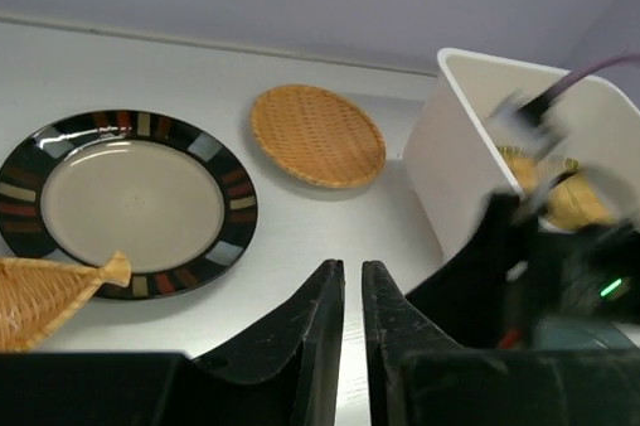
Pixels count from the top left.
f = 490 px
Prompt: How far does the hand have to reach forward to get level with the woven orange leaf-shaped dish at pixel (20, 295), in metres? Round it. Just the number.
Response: 0.10

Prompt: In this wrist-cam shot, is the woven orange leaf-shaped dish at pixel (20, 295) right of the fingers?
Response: No

